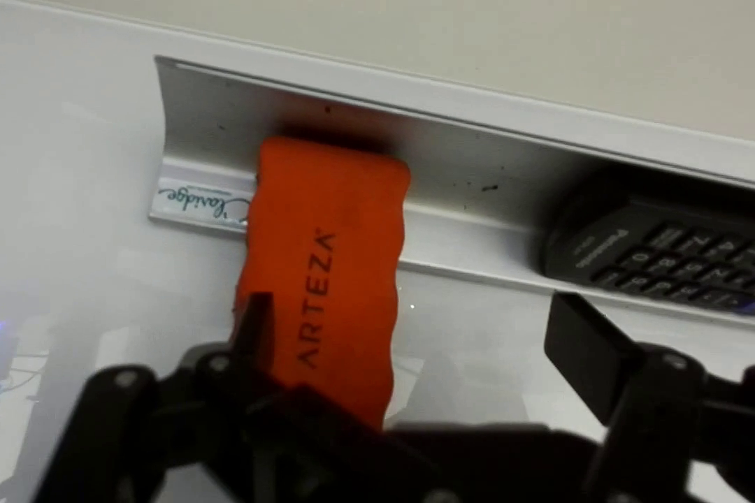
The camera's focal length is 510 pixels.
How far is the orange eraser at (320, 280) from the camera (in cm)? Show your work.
Real size ≈ 5.0 cm
Opposite edges: (243, 269), (397, 292)
Size in the image = √((397 - 243)² + (292 - 269)²) = 156 px
Depth = focal length × real size / size in the image = 510 × 5.0 / 156 = 16.3 cm
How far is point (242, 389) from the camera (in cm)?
10.5
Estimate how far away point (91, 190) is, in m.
0.200
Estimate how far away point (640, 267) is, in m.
0.195
